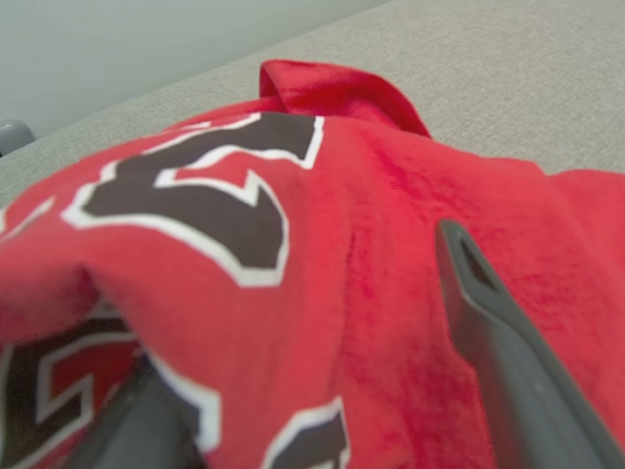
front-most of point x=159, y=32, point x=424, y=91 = Point x=424, y=91.
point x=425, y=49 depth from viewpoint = 32.7 centimeters.
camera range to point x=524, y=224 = 12.1 centimeters.
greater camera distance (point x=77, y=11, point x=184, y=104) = Point x=77, y=11.
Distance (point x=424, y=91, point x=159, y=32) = 45.3 centimeters.
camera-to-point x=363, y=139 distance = 13.4 centimeters.
